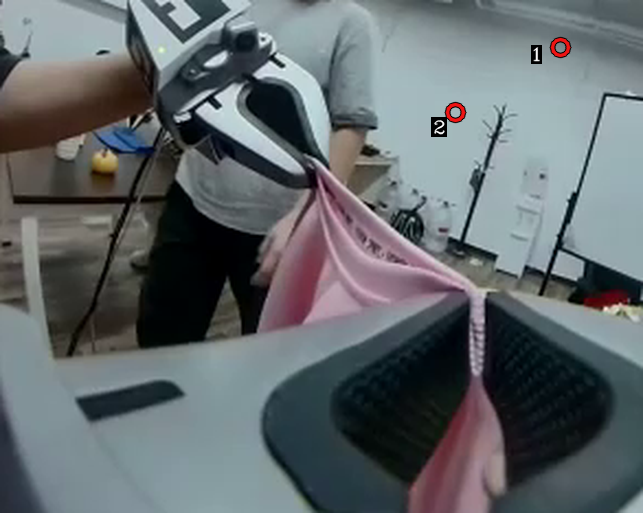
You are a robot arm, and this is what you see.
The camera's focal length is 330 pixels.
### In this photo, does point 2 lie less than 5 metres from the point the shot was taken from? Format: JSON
{"estimate": true}

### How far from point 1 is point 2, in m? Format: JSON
{"estimate_m": 1.46}

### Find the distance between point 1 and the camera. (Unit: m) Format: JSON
{"estimate_m": 2.35}

